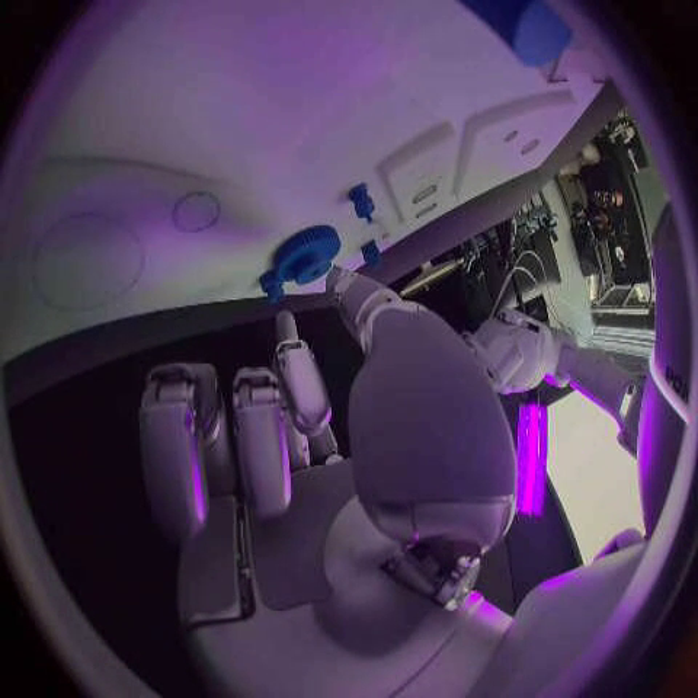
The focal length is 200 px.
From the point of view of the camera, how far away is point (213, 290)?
13.9cm

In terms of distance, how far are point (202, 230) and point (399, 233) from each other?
0.723 feet

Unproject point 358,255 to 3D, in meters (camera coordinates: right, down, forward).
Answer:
(0.020, -0.098, 0.246)

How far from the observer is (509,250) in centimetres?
57.7

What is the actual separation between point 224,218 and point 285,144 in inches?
1.81

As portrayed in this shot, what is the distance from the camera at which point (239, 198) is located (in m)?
0.078

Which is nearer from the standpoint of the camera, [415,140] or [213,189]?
[213,189]

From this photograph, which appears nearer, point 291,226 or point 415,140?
point 415,140

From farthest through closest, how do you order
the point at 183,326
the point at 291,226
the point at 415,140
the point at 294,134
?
the point at 183,326 → the point at 291,226 → the point at 415,140 → the point at 294,134

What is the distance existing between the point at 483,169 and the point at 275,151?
0.189m

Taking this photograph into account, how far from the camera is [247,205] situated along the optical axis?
86mm

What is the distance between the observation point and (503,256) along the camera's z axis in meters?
0.620

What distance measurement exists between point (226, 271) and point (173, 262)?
1.78 inches

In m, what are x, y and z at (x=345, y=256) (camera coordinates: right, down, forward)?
(0.003, -0.089, 0.227)

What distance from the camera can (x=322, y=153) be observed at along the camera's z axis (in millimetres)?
77

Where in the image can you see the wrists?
[377,316]

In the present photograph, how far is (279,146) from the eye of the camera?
0.206 feet

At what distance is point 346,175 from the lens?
0.101 metres
